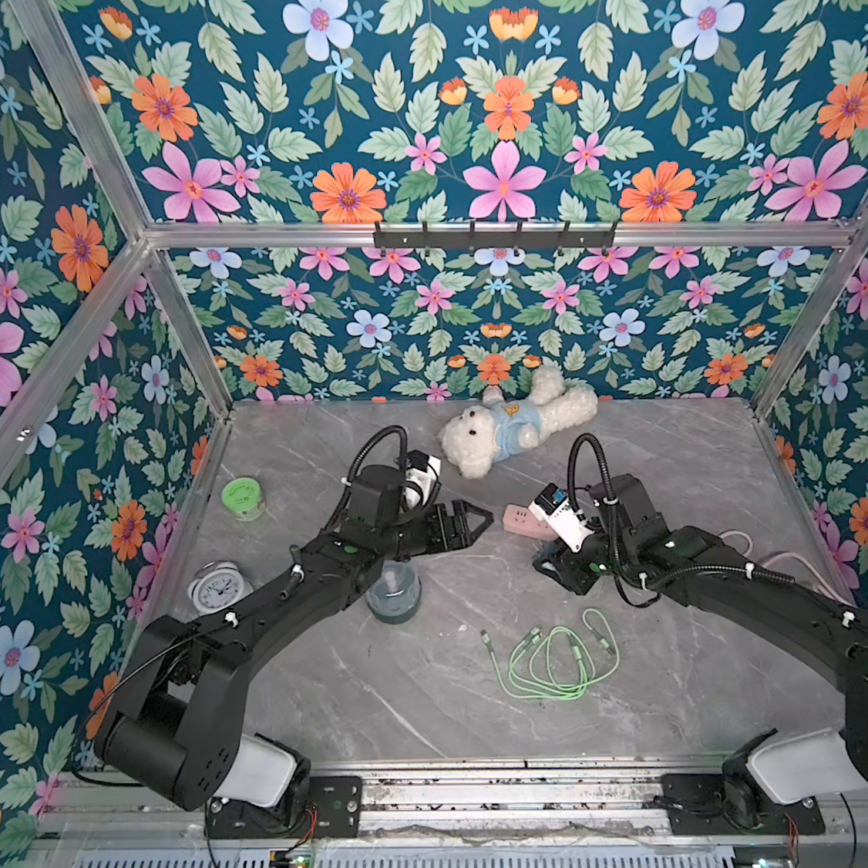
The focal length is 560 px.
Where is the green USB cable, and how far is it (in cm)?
(555, 664), 87.7 cm
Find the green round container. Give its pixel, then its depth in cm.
(242, 496), 102.0 cm
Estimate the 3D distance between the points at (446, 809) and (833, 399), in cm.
95.5
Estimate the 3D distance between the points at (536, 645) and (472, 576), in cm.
15.8
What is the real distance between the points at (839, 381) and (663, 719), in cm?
68.0
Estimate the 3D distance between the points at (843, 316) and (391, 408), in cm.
87.9
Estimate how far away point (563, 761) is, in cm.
80.9
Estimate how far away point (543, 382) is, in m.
1.17
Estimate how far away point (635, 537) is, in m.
0.67
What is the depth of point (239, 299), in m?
1.06
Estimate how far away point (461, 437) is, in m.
1.07
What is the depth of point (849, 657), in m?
0.45
